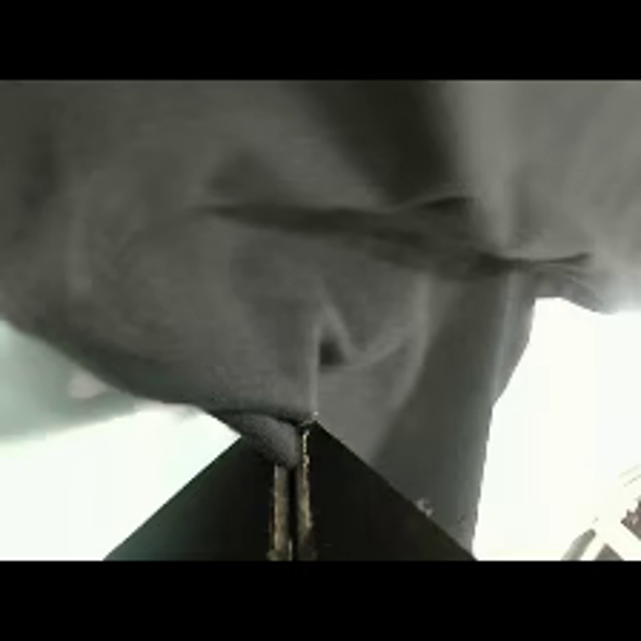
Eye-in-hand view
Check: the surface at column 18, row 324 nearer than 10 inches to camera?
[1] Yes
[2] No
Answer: 1
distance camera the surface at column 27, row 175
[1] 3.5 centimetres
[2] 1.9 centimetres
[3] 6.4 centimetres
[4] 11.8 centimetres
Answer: 4
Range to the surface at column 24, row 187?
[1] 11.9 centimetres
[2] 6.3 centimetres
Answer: 1
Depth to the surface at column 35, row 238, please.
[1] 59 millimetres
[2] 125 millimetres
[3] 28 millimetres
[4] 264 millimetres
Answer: 2
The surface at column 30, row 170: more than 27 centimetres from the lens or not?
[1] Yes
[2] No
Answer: 2
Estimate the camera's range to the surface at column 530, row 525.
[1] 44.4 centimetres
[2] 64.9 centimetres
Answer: 1
